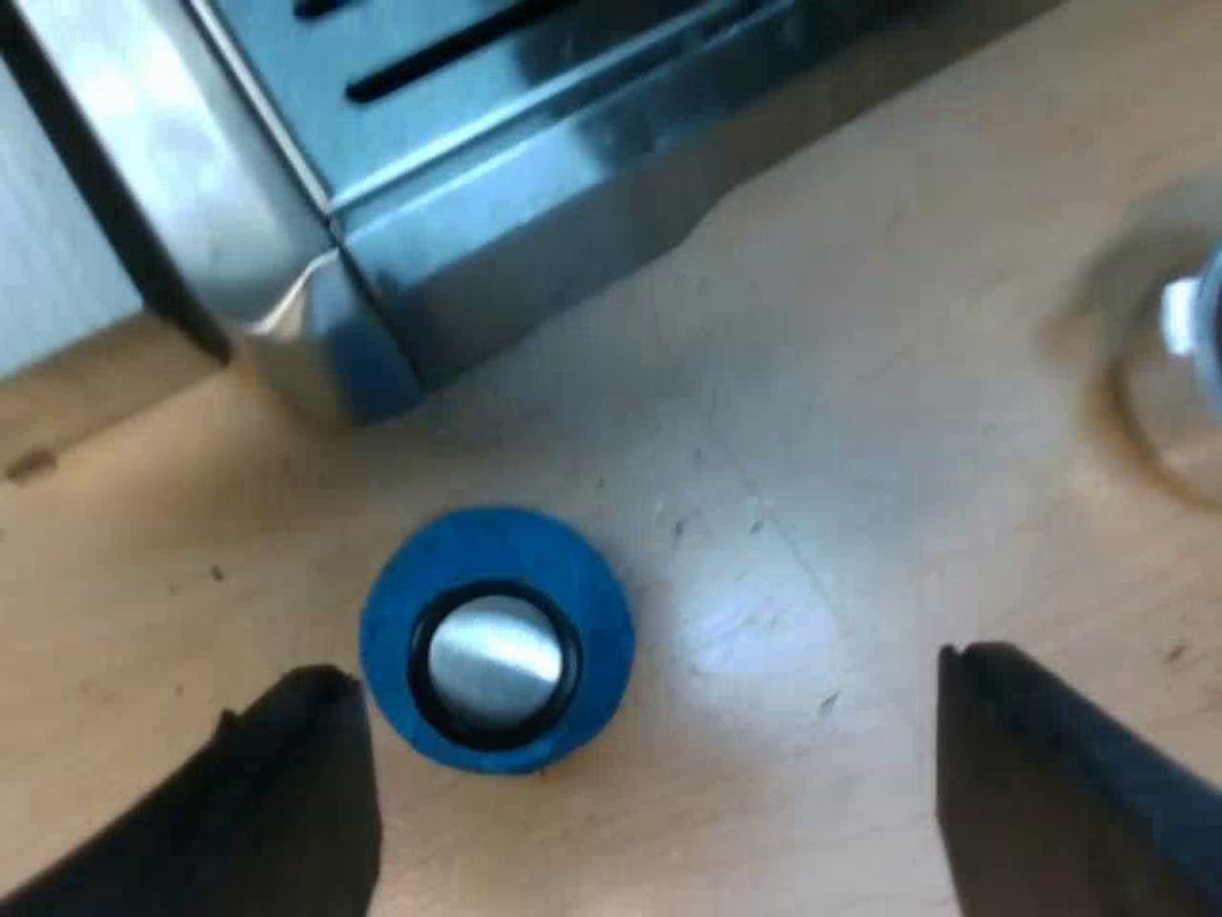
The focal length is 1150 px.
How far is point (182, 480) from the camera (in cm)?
23.7
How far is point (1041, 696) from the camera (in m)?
0.101
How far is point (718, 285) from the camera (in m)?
0.258
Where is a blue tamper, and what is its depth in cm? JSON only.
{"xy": [497, 640], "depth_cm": 21.3}
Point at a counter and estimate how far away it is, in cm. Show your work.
Location: (821, 440)
Edges: (62, 458), (1096, 458)
Span in pixels = 1096 - 62 = 1034 px
True span ≈ 22.0 cm
Distance = focal length · true span / span in pixels = 1150 · 22.0 / 1034 = 24.5 cm
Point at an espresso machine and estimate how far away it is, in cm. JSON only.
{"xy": [478, 191], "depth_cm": 19.8}
